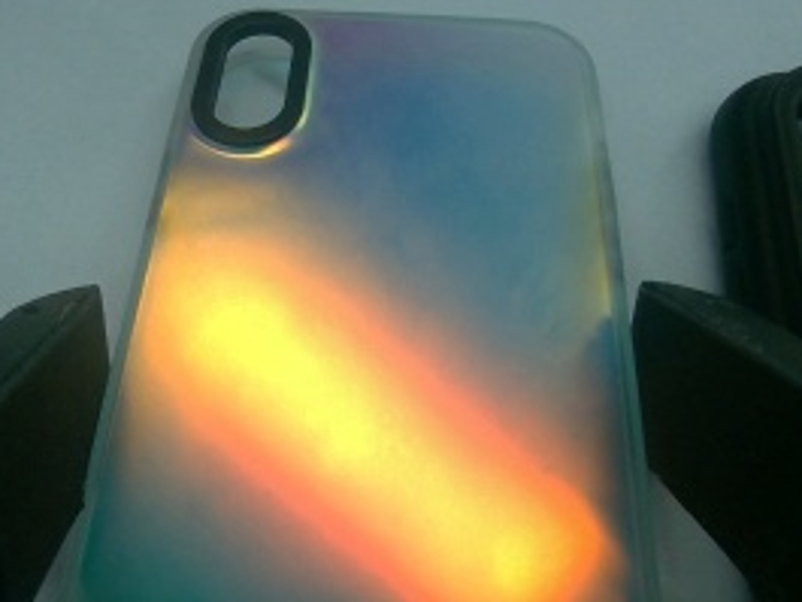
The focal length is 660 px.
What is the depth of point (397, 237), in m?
0.093
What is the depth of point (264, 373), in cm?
8.5
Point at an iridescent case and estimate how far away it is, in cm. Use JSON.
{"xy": [367, 536], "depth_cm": 7.6}
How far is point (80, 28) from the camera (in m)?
0.137
